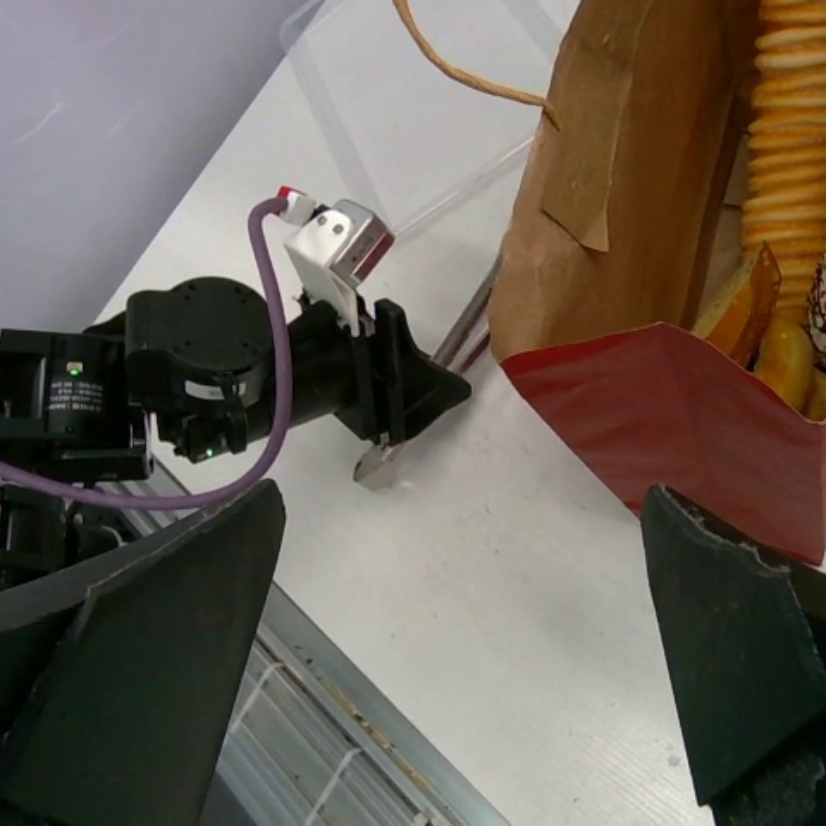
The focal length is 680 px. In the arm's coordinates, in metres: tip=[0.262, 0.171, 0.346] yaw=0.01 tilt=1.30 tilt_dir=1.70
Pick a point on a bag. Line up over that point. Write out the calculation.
Bag: at (610, 253)
Going straight down, the gripper lands at: (679, 630)
Gap right in the image ≈ 0.013 m (measured in the arm's xy plane; from this camera angle, the point appears left of the landing spot)
Gap up in the image ≈ 0.145 m
Image right, in the arm's axes = (cos(yaw), sin(yaw)) = (cos(0.01), sin(0.01)) = (1.000, 0.010)
Image up, in the arm's axes = (-sin(yaw), cos(yaw)) = (-0.010, 1.000)
Move = gap right · image right + gap up · image up = 0.013 · (1.000, 0.010) + 0.145 · (-0.010, 1.000) = (0.012, 0.145) m
Goal = tip + move = (0.262, 0.171) + (0.012, 0.145) = (0.274, 0.316) m
Length of the move = √(0.012² + 0.145²) = 0.145 m
Lined up before the move (within 0.02 m)? 0.145 ≥ 0.02, so no
